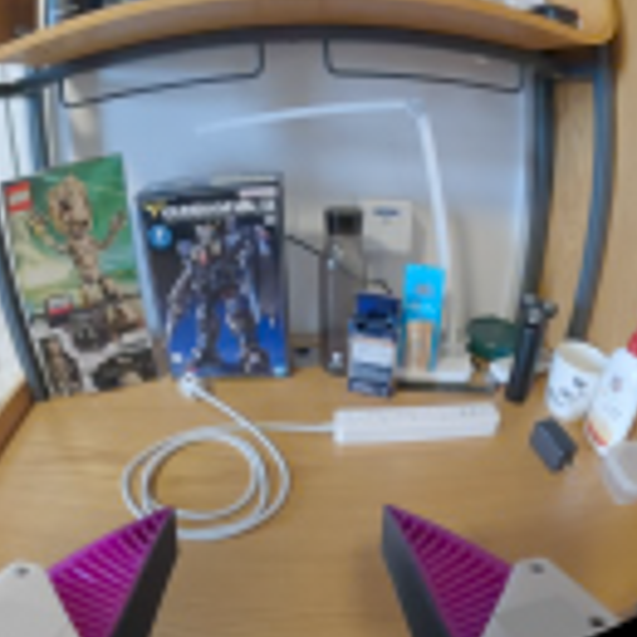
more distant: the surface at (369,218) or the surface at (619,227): surface at (369,218)
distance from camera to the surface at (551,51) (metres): 0.485
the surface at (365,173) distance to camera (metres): 0.702
